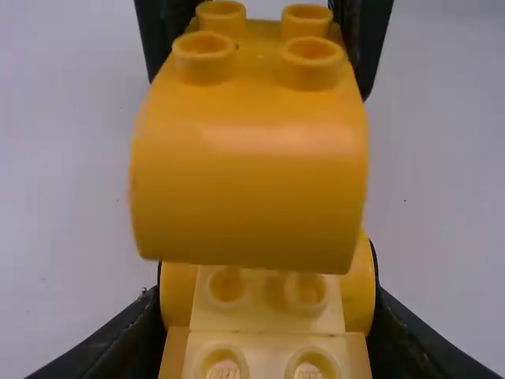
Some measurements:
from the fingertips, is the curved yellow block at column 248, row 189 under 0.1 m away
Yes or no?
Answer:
Yes.
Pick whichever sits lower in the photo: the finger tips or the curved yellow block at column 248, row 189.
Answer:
The finger tips.
